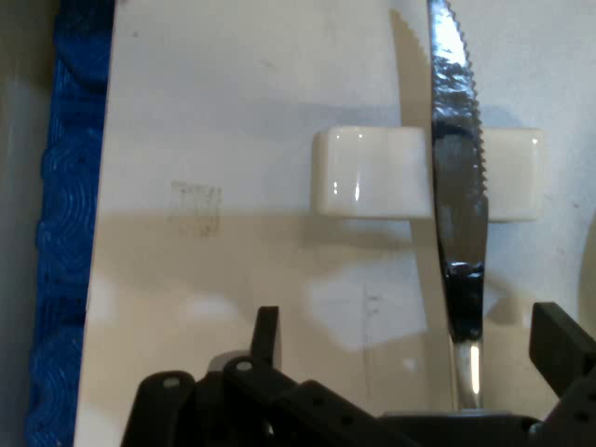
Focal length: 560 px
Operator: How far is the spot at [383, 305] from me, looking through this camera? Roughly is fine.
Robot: 0.21 m
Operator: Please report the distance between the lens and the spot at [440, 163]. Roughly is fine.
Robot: 0.19 m
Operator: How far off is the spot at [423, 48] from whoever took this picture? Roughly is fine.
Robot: 0.21 m
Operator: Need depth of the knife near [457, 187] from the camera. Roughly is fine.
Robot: 0.19 m
